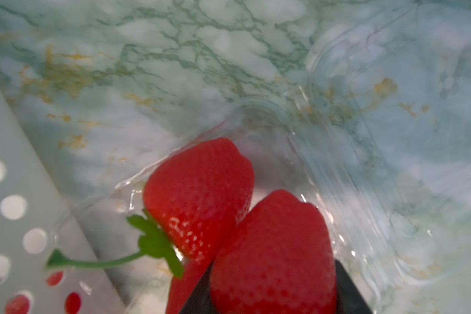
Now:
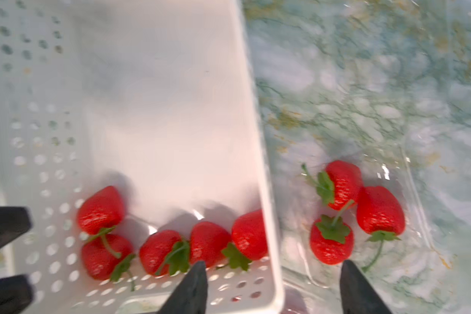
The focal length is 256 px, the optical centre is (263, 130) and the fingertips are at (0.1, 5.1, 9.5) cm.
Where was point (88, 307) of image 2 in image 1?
out of view
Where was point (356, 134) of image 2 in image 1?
[221, 76]
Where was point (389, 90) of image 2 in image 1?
out of view
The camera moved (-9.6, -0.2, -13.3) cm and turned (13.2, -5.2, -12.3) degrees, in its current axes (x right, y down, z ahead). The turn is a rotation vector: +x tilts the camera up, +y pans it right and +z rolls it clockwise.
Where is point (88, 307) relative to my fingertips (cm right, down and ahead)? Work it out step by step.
Match in image 1: out of view, so can't triangulate
Depth by eye ~ 21.3 cm
Right of the camera ~ -14.7 cm
Down from the camera ~ 13.8 cm
Offset = (right, down, depth) - fingertips = (-14.7, 13.8, 21.3) - (0.1, 5.1, 9.5) = (-14.8, 8.7, 11.8) cm
Is that point where the fingertips would close? no
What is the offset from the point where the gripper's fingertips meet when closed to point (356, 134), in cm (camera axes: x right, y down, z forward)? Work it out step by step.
Match in image 1: (221, 76)
Lens distortion: small
Without the rotation = (221, 76) rotated by (-13.2, 5.2, 12.3) degrees = (251, 131)
Parallax in x = 251 - 356 = -105 px
Pixels from centre = 251 - 263 = -12 px
Depth = (focal length * move right - pixels from centre * move ahead) / parallax = (256 * (-9.6) - (-12) * (-13.3)) / (-105) = (-2457.6 - 159.6) / (-105) = -2617.2 / (-105) = 24.9 cm
Right of the camera = (x - centre x) * depth / focal length = (356 - 263) * 24.9 / 256 = 9.0 cm
Down from the camera = (y - centre y) * depth / focal length = (134 - 130) * 24.9 / 256 = 0.4 cm
Offset = (right, down, depth) - fingertips = (9.0, 0.4, 24.9) - (0.1, 5.1, 9.5) = (8.9, -4.7, 15.4) cm
Is that point where the fingertips would close? no
